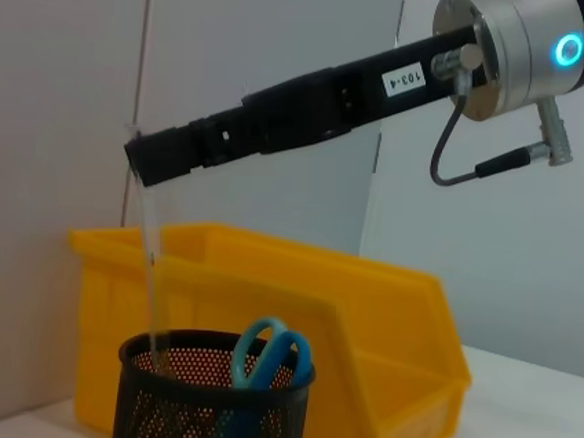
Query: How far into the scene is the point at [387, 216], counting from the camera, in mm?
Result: 932 mm or so.
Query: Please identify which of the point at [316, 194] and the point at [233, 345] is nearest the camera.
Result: The point at [233, 345] is closer to the camera.
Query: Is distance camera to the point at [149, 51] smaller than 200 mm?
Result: no
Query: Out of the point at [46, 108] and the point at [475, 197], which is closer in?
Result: That would be the point at [46, 108].
